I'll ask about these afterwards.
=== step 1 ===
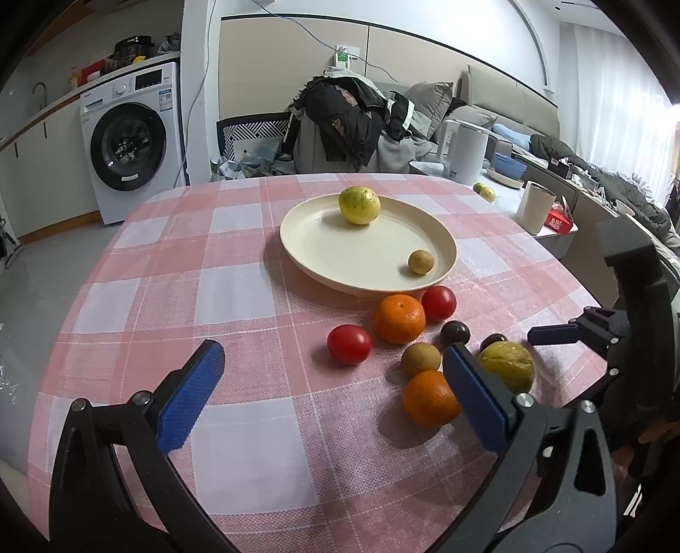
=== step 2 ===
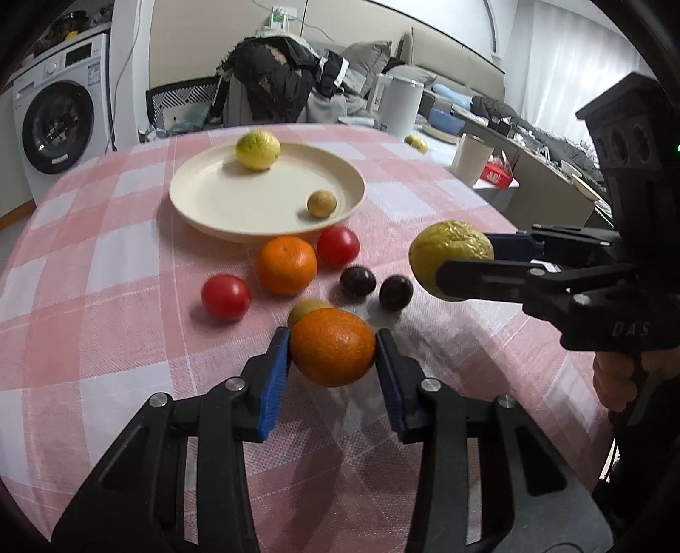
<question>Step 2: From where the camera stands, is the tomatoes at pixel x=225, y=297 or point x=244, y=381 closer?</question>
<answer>point x=244, y=381</answer>
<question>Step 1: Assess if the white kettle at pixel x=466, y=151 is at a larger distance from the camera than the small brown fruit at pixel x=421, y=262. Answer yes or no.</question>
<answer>yes</answer>
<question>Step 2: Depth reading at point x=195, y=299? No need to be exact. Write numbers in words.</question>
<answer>six inches</answer>
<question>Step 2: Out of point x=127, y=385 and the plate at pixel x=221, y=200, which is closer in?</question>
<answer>point x=127, y=385</answer>
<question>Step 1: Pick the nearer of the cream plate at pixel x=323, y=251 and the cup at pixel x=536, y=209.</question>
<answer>the cream plate</answer>
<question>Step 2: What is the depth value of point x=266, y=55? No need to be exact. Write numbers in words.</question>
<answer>thirty-two inches</answer>
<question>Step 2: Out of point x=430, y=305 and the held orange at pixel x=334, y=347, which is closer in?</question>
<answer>the held orange at pixel x=334, y=347</answer>
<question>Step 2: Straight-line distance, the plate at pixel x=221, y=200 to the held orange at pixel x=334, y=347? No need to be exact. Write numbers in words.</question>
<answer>eight inches</answer>
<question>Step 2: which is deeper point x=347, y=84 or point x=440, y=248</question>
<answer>point x=347, y=84</answer>
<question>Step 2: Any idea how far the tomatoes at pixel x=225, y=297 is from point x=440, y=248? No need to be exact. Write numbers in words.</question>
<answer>five inches</answer>
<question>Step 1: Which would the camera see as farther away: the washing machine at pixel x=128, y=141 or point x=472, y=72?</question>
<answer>point x=472, y=72</answer>
